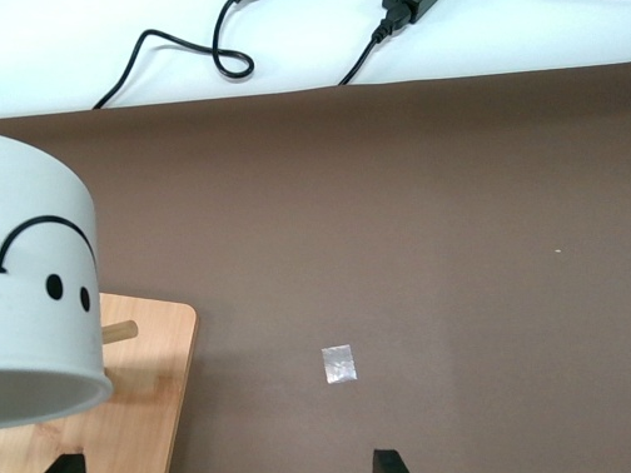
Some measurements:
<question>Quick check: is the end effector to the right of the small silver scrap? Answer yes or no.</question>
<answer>no</answer>
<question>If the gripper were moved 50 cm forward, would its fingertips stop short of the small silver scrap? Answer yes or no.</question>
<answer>no</answer>
